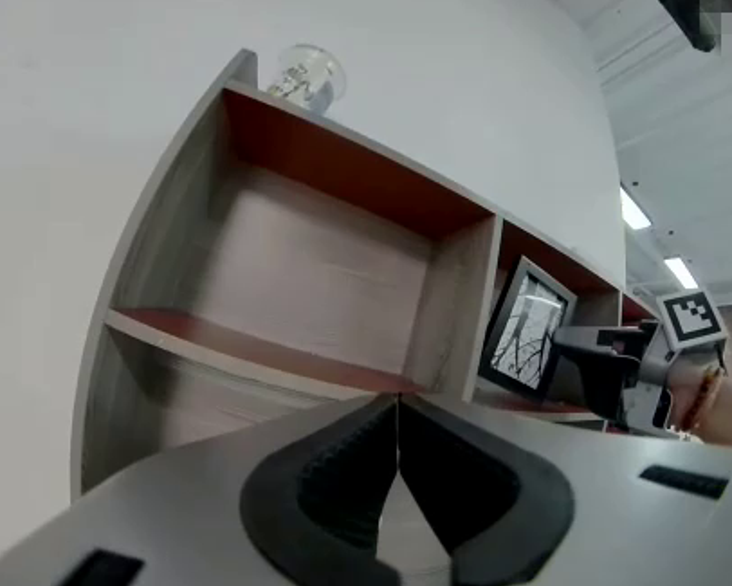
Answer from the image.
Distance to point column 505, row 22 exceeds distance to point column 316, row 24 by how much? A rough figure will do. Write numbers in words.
Seventeen centimetres
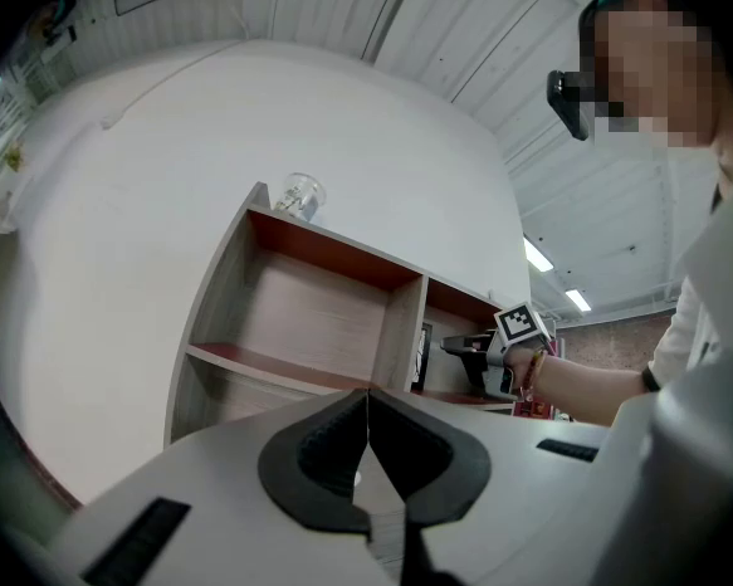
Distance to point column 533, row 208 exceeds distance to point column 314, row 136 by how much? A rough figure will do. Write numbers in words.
One hundred ten centimetres
